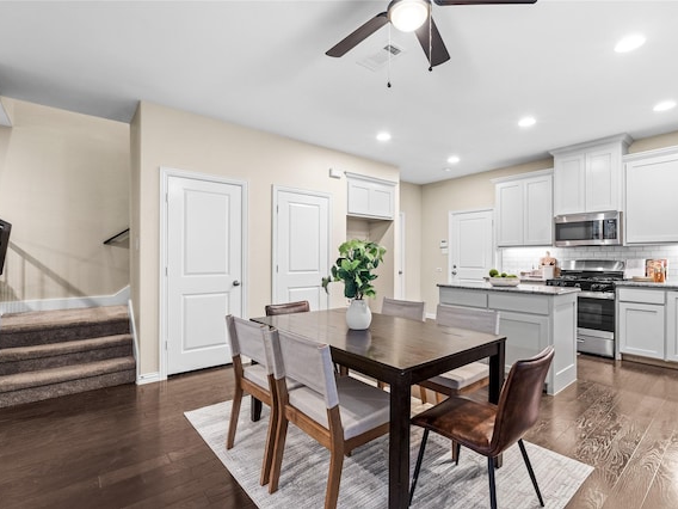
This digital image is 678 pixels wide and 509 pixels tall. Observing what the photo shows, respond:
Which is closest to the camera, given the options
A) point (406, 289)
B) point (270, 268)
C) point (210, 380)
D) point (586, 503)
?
point (586, 503)

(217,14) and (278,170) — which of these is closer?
(217,14)

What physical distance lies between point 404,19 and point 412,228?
5.48 m

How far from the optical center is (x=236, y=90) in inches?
132

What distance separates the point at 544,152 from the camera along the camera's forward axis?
498 cm

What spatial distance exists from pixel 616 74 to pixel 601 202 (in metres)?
2.04

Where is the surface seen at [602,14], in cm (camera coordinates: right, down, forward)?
(165, -150, 214)

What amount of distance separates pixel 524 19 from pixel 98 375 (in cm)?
455

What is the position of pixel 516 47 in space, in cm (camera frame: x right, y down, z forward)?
(129, -150, 251)

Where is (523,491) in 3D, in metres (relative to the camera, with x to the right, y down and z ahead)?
(0.98, 1.25, 1.82)

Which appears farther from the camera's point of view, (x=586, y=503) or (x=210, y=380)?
(x=210, y=380)

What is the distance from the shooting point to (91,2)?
2.21m

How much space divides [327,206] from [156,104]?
229 centimetres

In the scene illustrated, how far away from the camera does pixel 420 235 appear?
24.0 ft

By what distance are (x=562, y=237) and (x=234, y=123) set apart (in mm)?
4549

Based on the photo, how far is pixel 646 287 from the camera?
386cm

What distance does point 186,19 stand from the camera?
235 centimetres

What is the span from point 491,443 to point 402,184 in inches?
238

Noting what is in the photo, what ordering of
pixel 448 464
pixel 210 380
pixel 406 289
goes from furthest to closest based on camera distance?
pixel 406 289 > pixel 210 380 > pixel 448 464

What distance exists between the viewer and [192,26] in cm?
243

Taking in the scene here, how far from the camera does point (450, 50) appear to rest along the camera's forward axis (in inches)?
101

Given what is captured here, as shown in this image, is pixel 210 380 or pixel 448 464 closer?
pixel 448 464

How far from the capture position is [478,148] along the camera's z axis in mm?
4915
